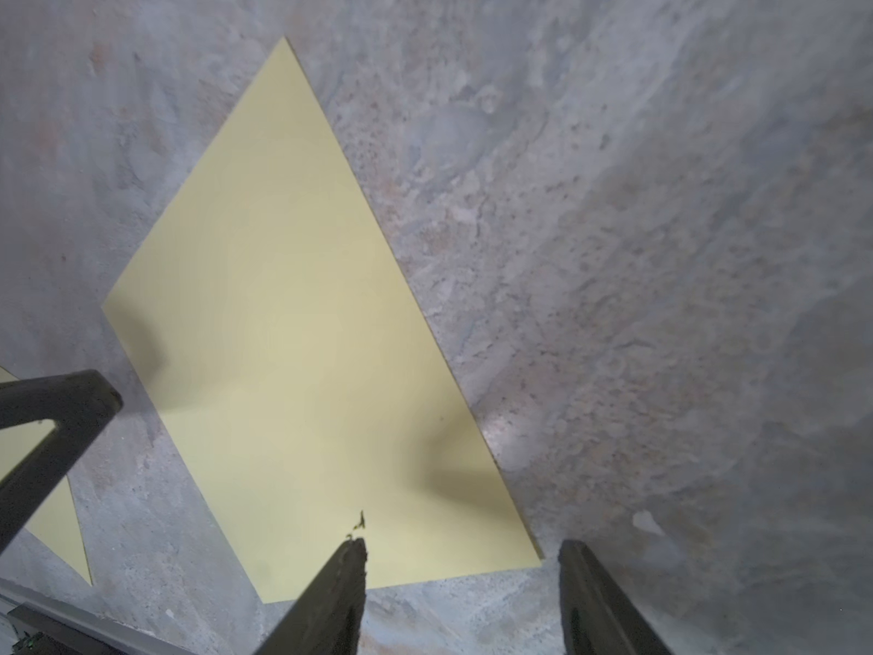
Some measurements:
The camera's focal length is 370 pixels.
Distance the end effector must still advance to draw level with the yellow paper @ [66, 539], in centimeters? No need to be exact. Digits only. Answer: 11
How far does the yellow paper @ [66, 539] sit to either side of the jaws, in centimeters? No need to be exact. Digits only. Positive means right. Answer: -29
